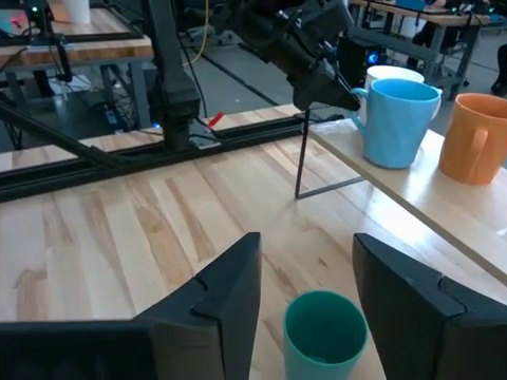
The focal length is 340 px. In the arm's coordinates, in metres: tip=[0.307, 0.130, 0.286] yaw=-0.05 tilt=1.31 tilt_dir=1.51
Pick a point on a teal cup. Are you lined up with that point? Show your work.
Teal cup: pixel (324, 329)
Going straight down, the gripper lands: below the picture
Error right in the picture ≈ 0.042 m
Error up in the picture ≈ 0.128 m
Picture right, in the arm's axes = (cos(yaw), sin(yaw)) = (cos(-0.05), sin(-0.05)) = (0.999, -0.050)
Picture up, in the arm's axes = (-sin(yaw), cos(yaw)) = (0.050, 0.999)
Move = error right · picture right + error up · picture up = 0.042 · (0.999, -0.050) + 0.128 · (0.050, 0.999) = (0.048, 0.126) m
Target = tip + move = (0.307, 0.130) + (0.048, 0.126) = (0.355, 0.256) m
Distance to move = √(0.048² + 0.126²) = 0.135 m
Lined up (within 0.02 m)? 0.135 ≥ 0.02, so no
